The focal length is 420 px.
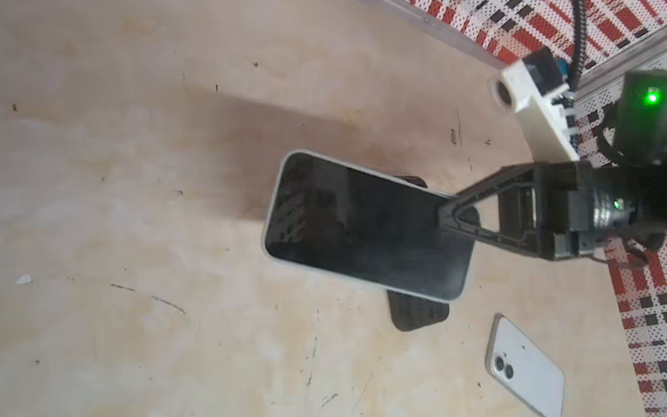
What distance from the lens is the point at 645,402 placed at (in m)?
0.67

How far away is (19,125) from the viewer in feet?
1.05

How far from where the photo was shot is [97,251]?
0.32 metres

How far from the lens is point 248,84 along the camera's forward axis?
1.359 ft

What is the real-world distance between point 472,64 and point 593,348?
0.45 m

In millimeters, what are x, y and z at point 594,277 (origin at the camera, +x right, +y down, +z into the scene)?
(442, 110, 644)

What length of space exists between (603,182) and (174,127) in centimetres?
32.7

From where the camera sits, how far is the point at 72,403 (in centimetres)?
28.6

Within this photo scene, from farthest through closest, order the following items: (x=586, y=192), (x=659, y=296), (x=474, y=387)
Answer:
(x=659, y=296) → (x=474, y=387) → (x=586, y=192)

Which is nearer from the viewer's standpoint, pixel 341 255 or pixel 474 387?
pixel 341 255

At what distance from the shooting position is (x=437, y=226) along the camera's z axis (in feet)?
1.02

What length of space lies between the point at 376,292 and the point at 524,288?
0.25 metres

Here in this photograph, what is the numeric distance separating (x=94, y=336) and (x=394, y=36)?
1.424 ft

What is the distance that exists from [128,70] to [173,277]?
0.15 meters

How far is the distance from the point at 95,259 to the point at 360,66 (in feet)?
1.03

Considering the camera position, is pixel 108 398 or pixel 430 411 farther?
pixel 430 411

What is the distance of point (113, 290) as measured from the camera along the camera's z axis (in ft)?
1.03

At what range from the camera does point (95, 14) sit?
366 mm

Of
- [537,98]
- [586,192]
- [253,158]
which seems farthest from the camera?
[253,158]

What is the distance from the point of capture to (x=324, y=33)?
483 millimetres

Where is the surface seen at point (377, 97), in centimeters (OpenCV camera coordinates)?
(5.6, -12.0, 49.8)

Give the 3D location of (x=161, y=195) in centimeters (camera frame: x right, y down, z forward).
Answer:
(-11.8, -0.8, 34.6)

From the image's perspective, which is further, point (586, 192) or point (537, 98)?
point (537, 98)
